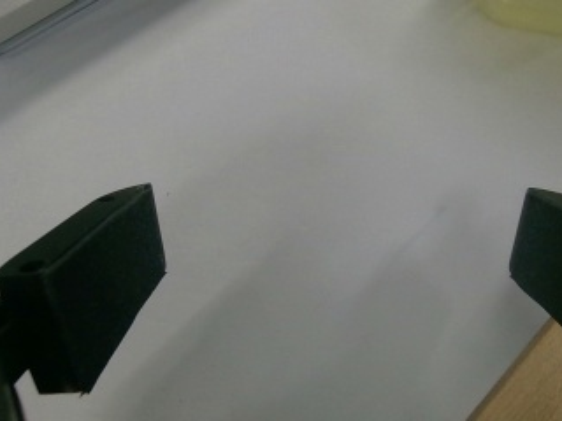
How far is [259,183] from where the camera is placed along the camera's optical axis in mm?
145

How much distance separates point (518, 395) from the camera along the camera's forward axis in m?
0.102

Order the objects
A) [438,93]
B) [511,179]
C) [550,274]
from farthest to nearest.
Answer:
1. [438,93]
2. [511,179]
3. [550,274]

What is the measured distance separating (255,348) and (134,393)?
0.039 meters

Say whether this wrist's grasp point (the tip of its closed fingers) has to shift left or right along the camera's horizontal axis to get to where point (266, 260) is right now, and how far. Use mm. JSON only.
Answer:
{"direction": "left", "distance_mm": 24}

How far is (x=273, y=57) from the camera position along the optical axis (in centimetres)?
17.4

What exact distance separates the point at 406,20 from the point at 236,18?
0.269 feet

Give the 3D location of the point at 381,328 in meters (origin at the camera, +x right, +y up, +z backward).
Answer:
(0.031, -0.036, -0.115)

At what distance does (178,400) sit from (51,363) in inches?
2.34

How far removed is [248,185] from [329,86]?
5.7cm

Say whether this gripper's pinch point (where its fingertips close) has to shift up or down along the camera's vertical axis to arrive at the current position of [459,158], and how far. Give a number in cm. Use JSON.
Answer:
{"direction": "up", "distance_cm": 2.1}

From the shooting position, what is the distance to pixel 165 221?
0.143 meters

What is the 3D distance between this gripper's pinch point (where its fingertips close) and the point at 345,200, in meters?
0.027

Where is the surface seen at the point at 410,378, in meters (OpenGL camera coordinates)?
(0.038, -0.049, -0.108)

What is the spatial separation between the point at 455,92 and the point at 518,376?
10.7cm

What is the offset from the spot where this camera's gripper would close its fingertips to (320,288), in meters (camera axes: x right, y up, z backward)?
(-0.006, -0.023, -0.013)

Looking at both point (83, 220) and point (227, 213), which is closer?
point (83, 220)

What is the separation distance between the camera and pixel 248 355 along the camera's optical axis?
118mm

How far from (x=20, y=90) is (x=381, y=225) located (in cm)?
17.7

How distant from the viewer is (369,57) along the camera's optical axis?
0.543ft

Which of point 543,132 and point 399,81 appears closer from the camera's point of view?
point 543,132

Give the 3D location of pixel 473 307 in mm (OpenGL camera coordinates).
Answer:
(60, -30, -113)

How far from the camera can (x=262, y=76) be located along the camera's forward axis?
0.555 ft

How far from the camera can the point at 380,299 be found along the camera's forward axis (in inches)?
4.68

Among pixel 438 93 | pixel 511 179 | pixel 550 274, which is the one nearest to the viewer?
pixel 550 274

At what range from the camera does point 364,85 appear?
15.9 centimetres

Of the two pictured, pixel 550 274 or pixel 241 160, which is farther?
pixel 241 160
